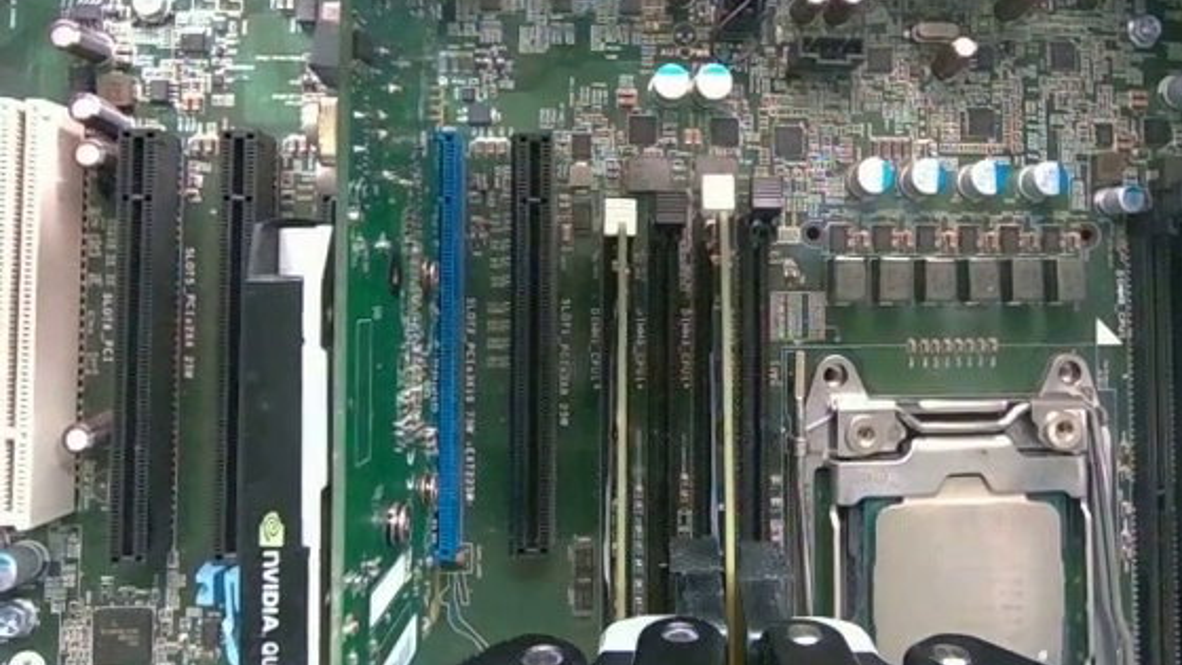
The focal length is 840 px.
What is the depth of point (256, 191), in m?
0.174
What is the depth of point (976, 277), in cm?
18.9
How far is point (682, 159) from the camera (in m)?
0.190
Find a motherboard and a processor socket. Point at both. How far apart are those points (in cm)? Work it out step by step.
Motherboard: pixel (530, 55), depth ≈ 18.9 cm
Processor socket: pixel (971, 549), depth ≈ 18.4 cm
Difference across the image ≈ 14.8 cm
Depth difference = 18.9 − 18.4 = 0.5 cm
Distance = √(difference across the image² + depth difference²) = √(14.8² + 0.5²) = 14.8 cm
